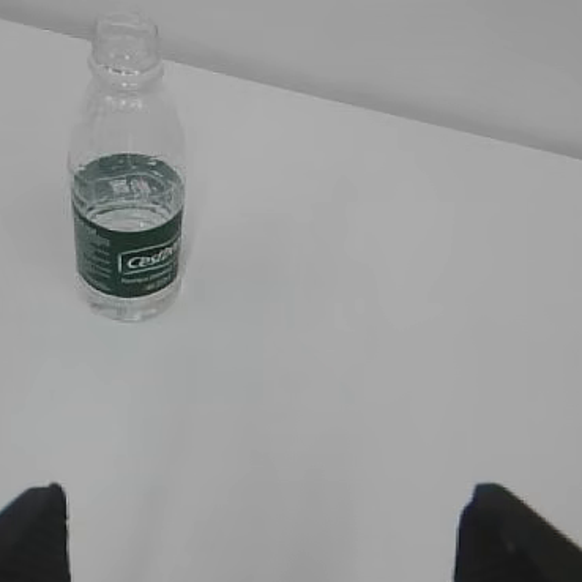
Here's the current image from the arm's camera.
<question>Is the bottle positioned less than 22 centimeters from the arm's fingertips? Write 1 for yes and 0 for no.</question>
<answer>0</answer>
